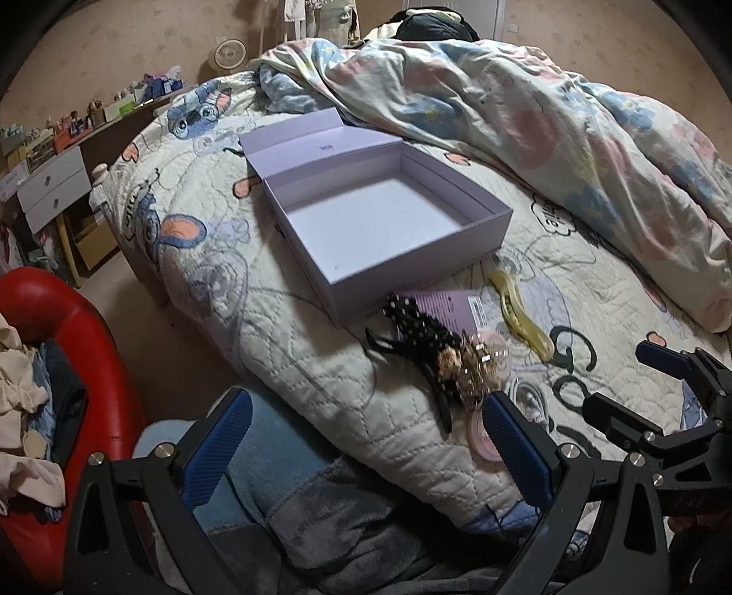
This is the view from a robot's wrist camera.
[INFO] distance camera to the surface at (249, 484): 0.20 m
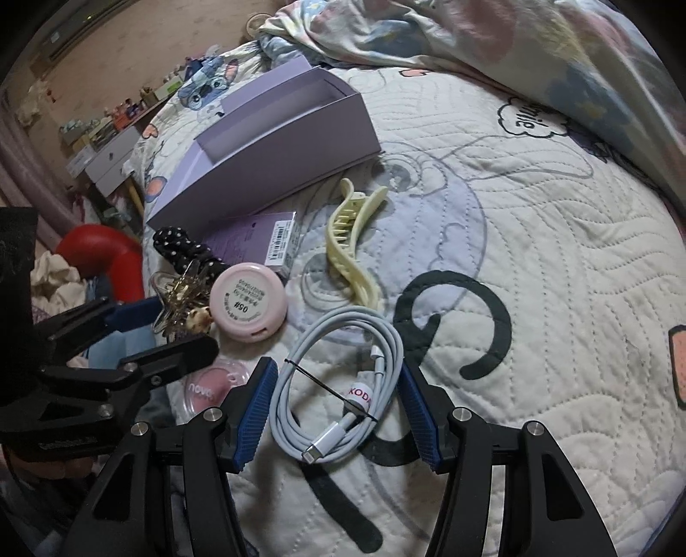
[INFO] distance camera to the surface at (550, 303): 0.11 m
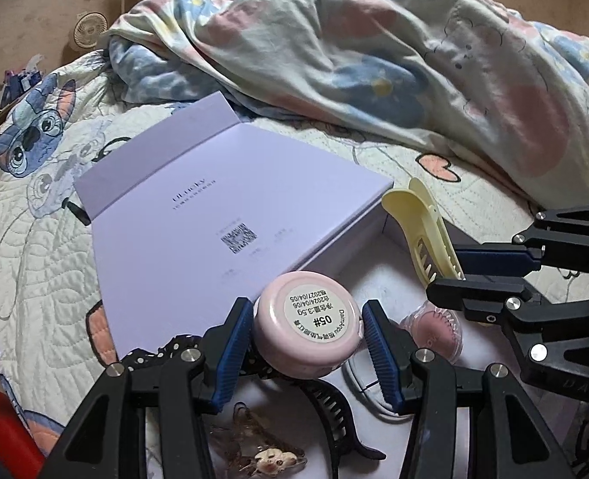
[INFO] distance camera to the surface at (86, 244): 0.22 m
